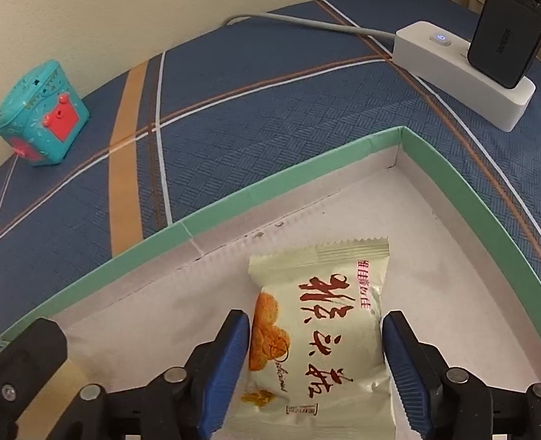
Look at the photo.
The black charger at column 509, row 37 lies at roughly 5 in from the camera.
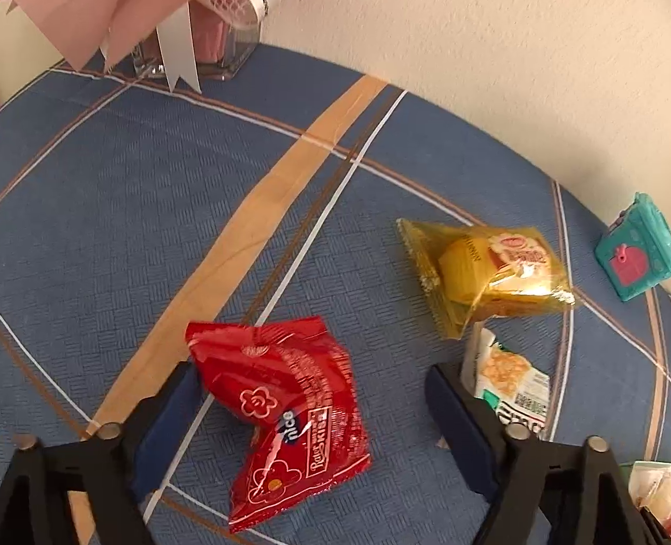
The red snack packet at column 297, row 417 lies at roughly 4 in from the camera.
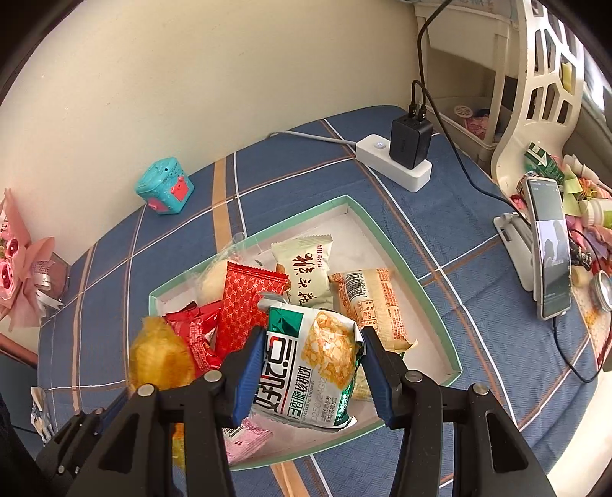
The green-white snack bag at column 310, row 363 lies at roughly 4 in from the camera.
